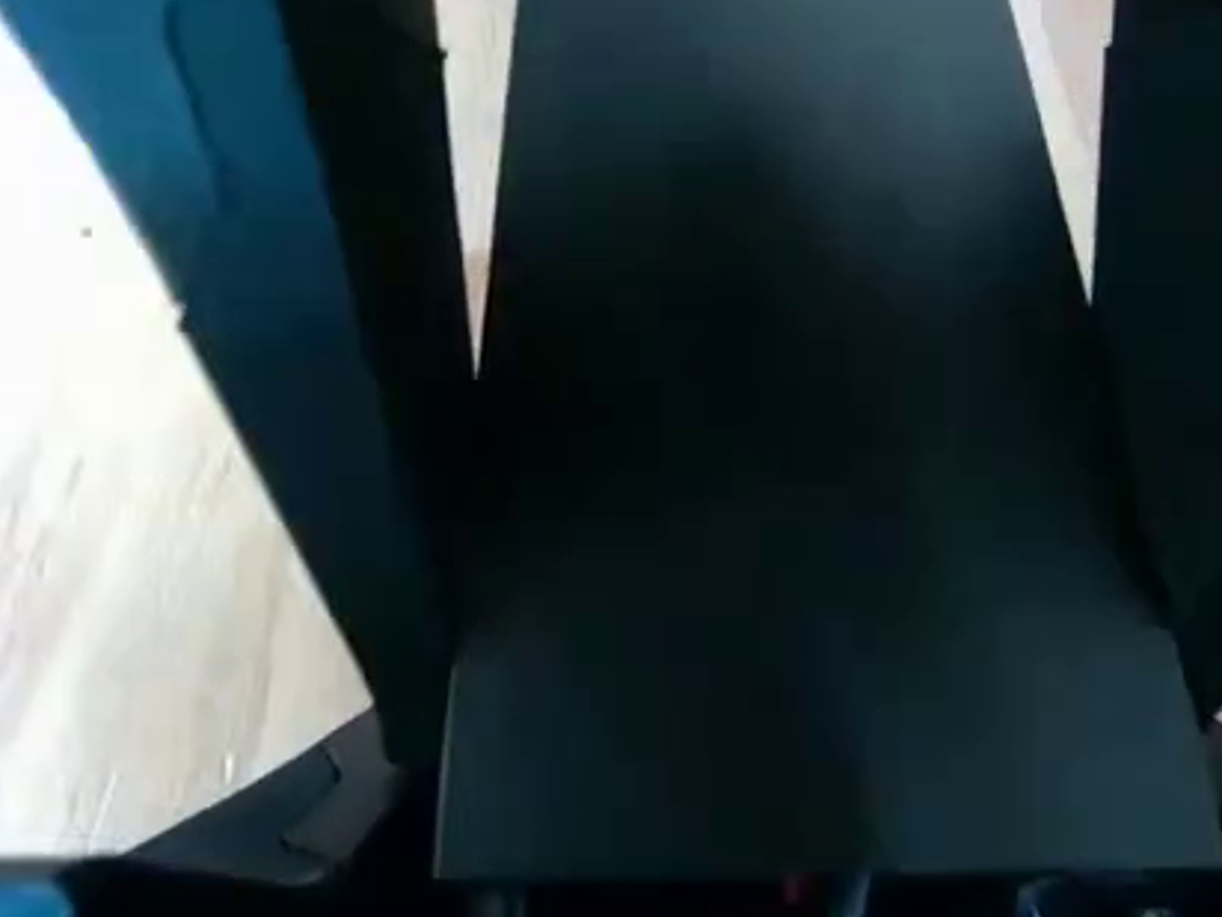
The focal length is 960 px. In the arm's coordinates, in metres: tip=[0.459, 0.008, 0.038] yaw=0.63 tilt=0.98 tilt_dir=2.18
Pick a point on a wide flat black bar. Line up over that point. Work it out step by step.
Wide flat black bar: pixel (796, 488)
Going straight down, the gripper lands at: (758, 662)
Offset right in the picture ≈ 0.000 m
Offset up in the picture ≈ -0.004 m
Picture right, in the arm's axes = (cos(yaw), sin(yaw)) = (cos(0.63), sin(0.63)) = (0.808, 0.589)
Picture up, in the arm's axes = (-sin(yaw), cos(yaw)) = (-0.589, 0.808)
Move = offset right × picture right + offset up × picture up = 0.000 × (0.808, 0.589) + (-0.004) × (-0.589, 0.808) = (0.002, -0.003) m
Target = tip + move = (0.459, 0.008) + (0.002, -0.003) = (0.461, 0.005) m
Distance to move = √(0.002² + (-0.003)²) = 0.004 m
Lined up to begin with (within 0.02 m)? 0.004 < 0.02, so yes
